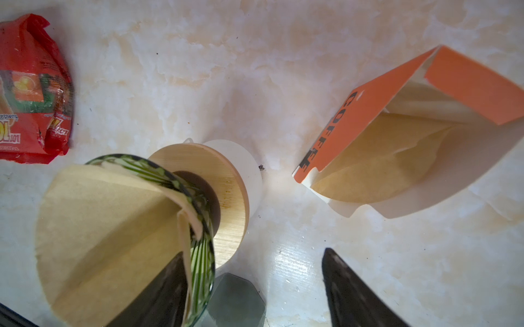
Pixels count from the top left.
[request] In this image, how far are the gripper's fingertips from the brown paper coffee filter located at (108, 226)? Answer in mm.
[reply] 89 mm from the fingertips.
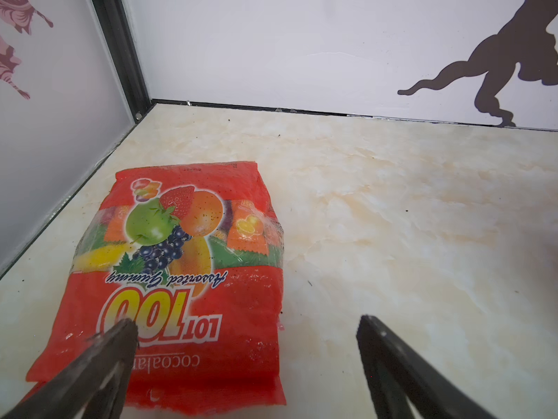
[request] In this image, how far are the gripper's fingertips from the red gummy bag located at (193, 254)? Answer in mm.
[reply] 77 mm from the fingertips.
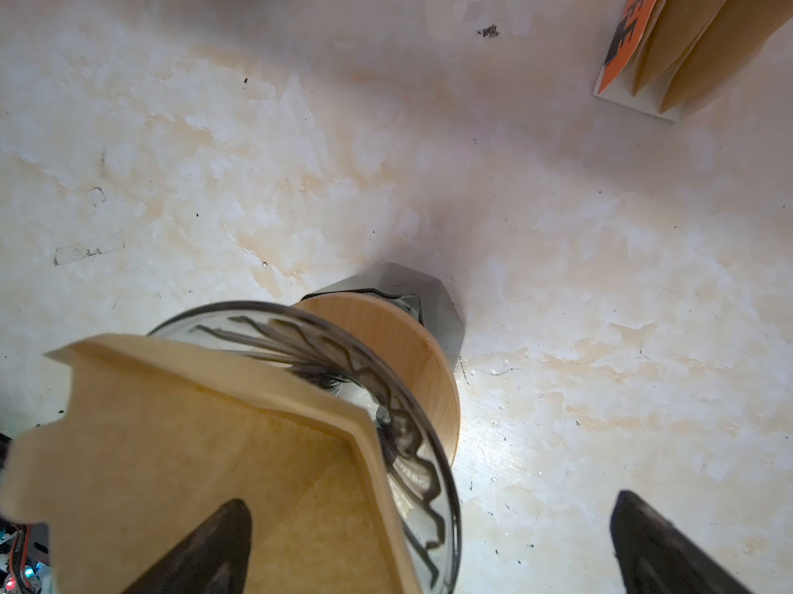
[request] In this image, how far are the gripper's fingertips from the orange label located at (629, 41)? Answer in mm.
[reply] 224 mm from the fingertips.
